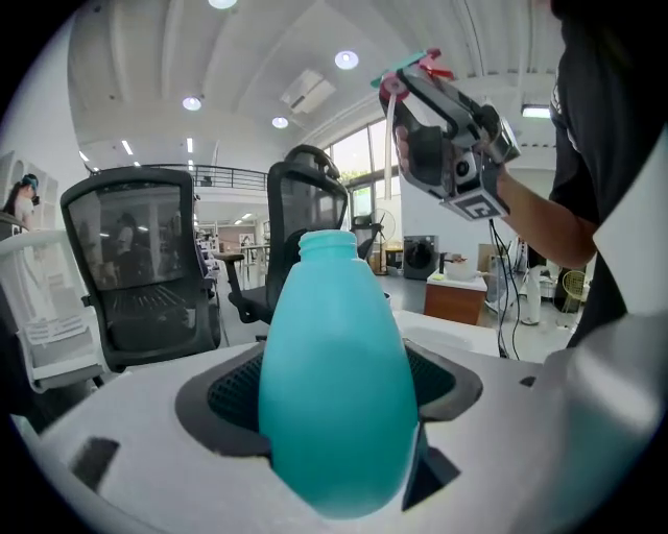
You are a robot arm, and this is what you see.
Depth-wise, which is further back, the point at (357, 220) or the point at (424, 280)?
the point at (424, 280)
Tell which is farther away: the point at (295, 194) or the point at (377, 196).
the point at (377, 196)
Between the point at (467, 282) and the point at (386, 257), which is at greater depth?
the point at (386, 257)
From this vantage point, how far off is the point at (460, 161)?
0.12 m
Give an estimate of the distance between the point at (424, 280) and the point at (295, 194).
3.02 m
